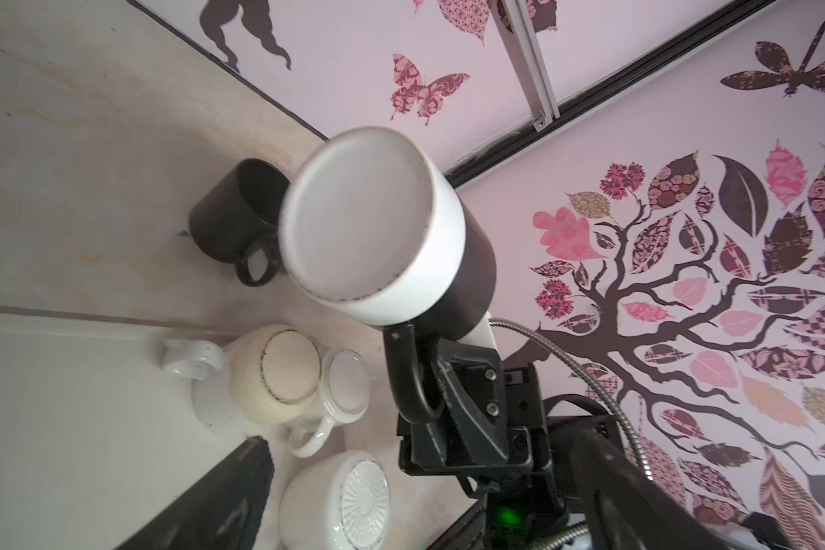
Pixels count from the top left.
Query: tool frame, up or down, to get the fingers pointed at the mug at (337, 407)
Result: down
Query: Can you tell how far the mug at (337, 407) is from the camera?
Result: 34.7 centimeters
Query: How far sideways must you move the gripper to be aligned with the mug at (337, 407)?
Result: 8.8 centimeters to the left
